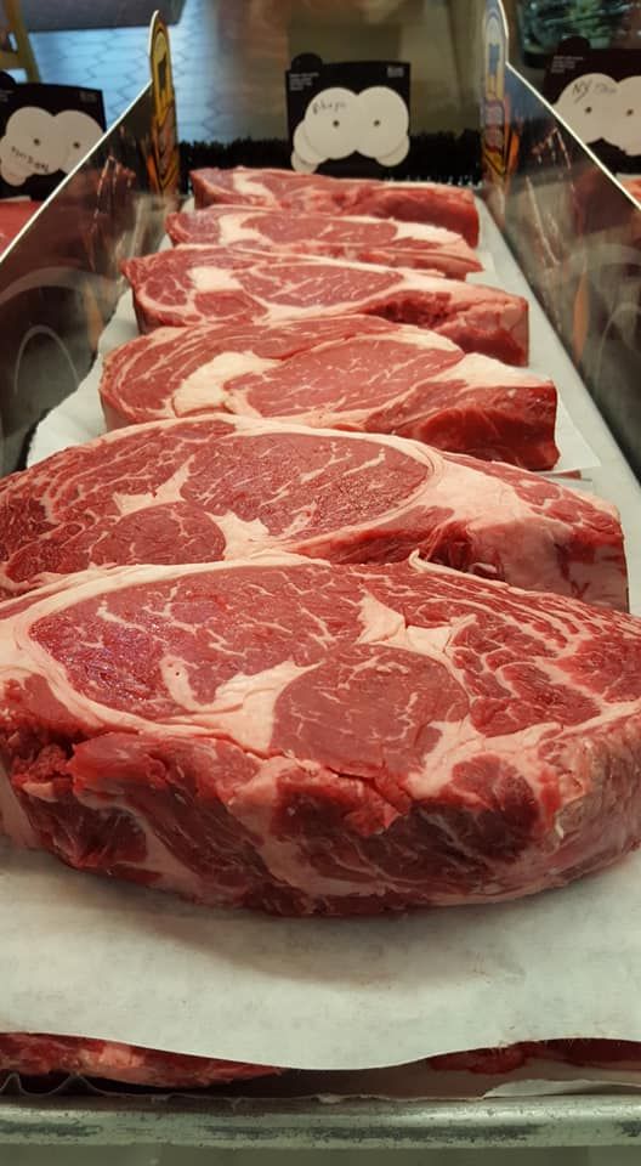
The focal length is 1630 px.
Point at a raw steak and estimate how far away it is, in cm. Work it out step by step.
Position in the image: (340, 385)
Endpoints: (107, 360), (555, 407)
Span in the image = √((555 - 107)² + (407 - 360)²) = 450 px
Real span ≈ 20.0 cm
Distance = focal length · real span / span in the image = 1630 · 20.0 / 450 = 72.4 cm
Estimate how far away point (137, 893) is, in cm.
55.9
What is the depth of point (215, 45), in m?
0.994
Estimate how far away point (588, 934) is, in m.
0.548
